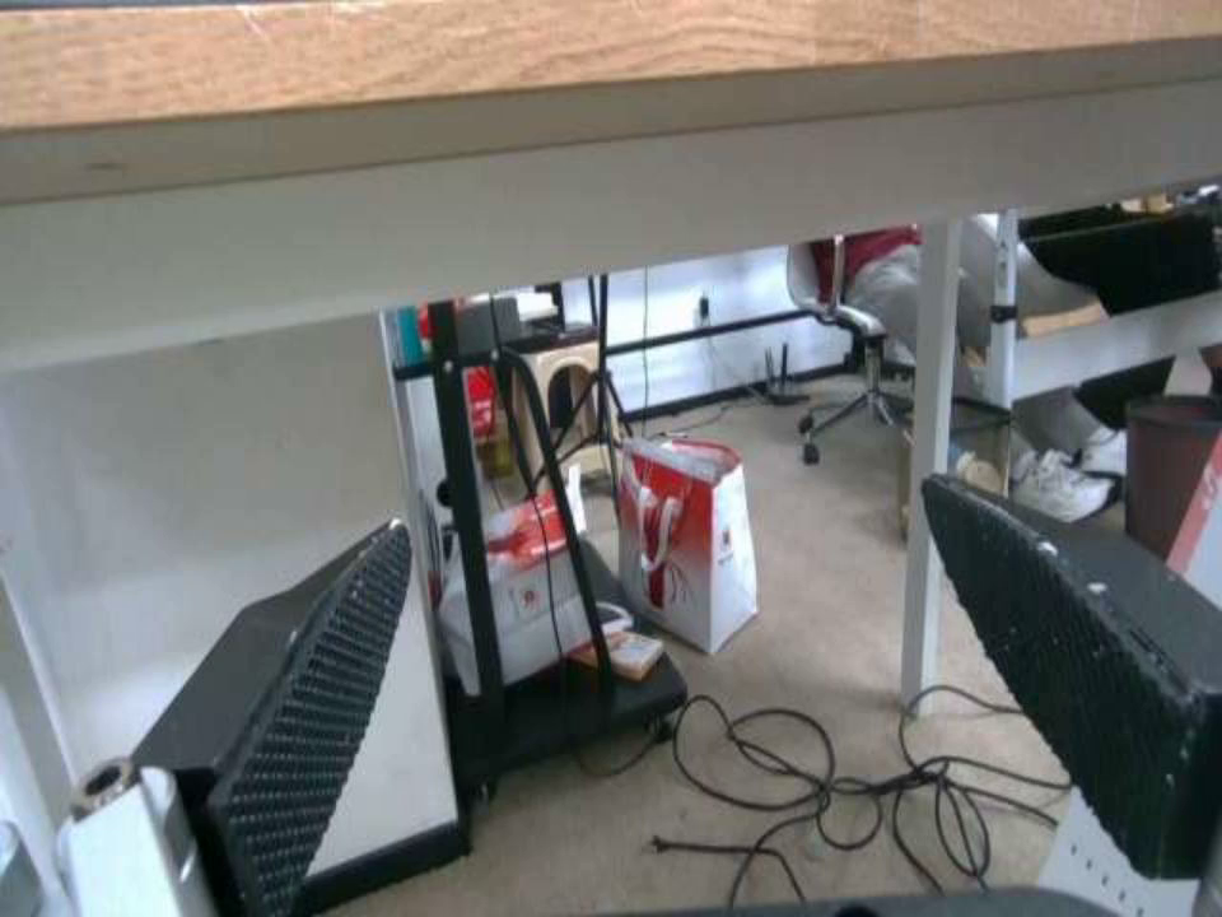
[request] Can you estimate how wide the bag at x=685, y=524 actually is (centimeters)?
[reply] 30.5 centimeters
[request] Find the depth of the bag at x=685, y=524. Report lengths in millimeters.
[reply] 1298 millimeters
